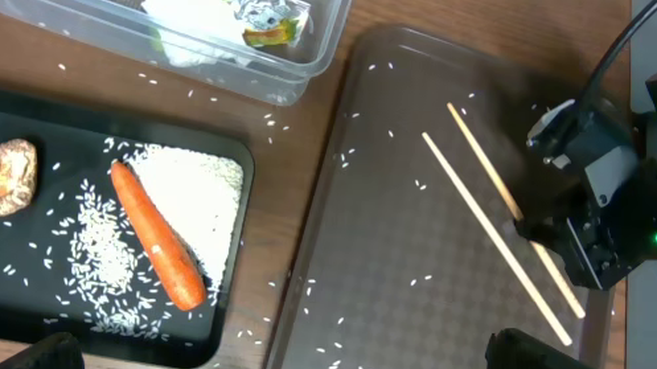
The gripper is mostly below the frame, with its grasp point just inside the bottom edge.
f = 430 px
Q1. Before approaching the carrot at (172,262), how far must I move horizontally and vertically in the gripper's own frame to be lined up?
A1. left: 9.1 centimeters, down: 12.5 centimeters

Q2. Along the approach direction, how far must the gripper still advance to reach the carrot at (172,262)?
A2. 21.9 centimeters

